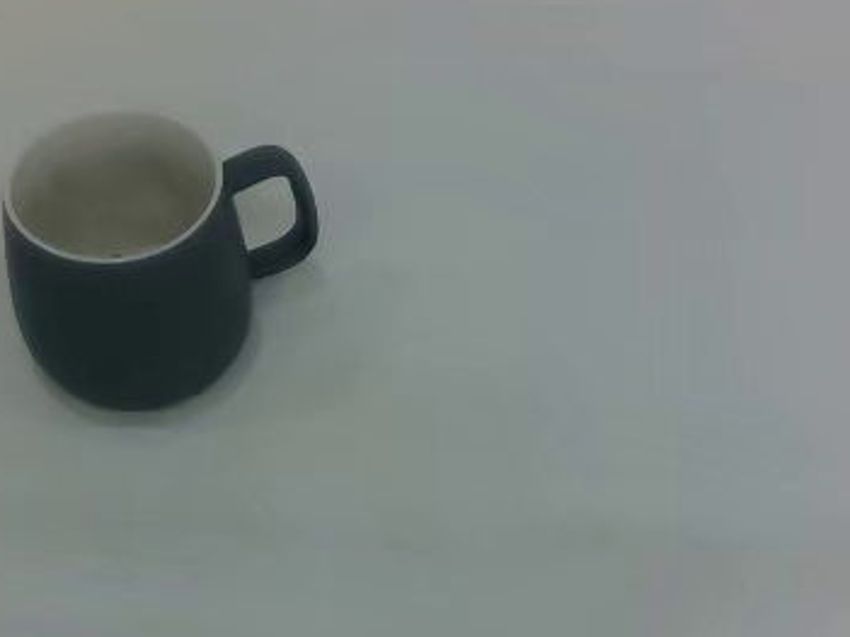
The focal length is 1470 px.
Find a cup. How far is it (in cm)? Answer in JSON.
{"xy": [134, 270], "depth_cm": 50.8}
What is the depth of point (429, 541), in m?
0.546
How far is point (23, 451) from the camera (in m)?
0.573
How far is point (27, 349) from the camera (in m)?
0.601
